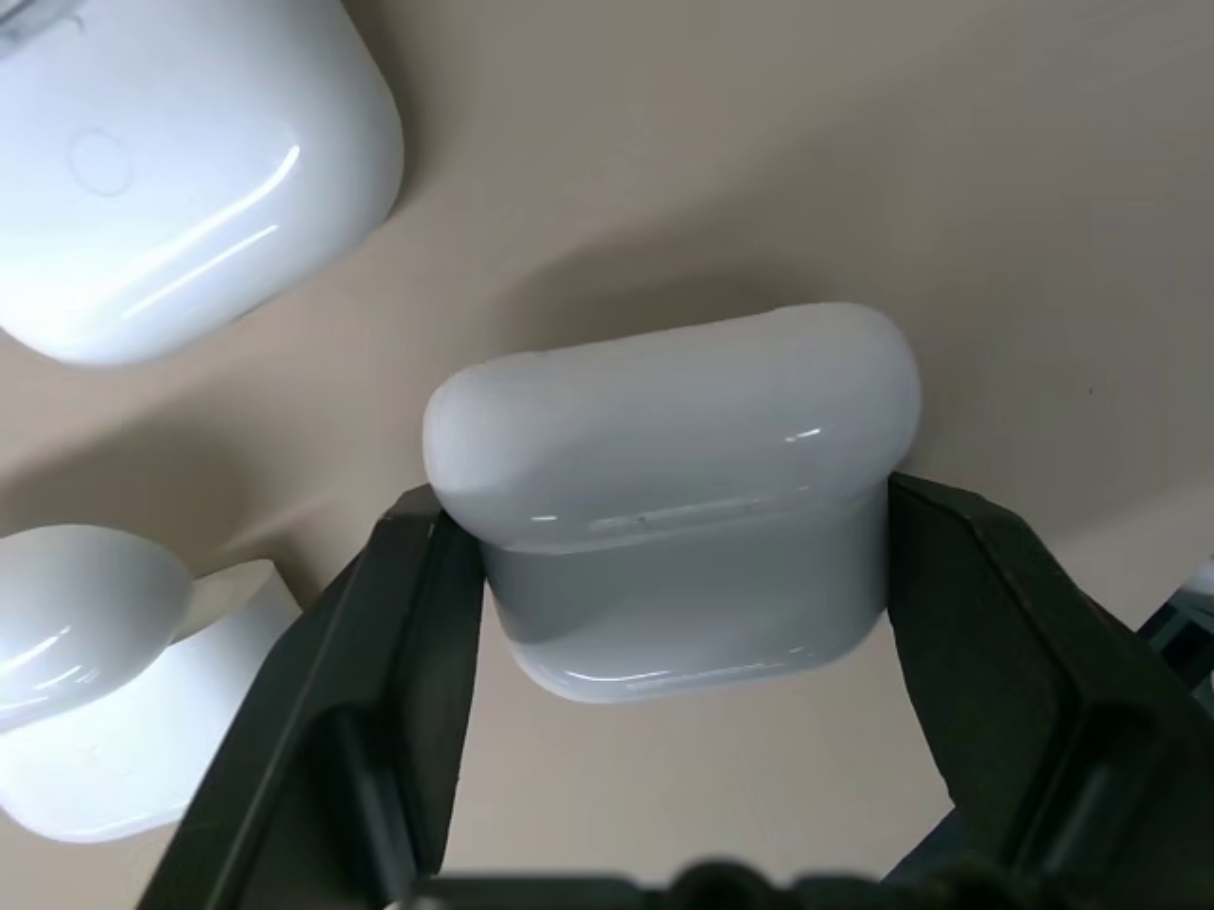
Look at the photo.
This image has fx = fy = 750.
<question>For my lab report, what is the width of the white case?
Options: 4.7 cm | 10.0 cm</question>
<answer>4.7 cm</answer>
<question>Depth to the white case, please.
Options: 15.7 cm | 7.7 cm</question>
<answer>7.7 cm</answer>
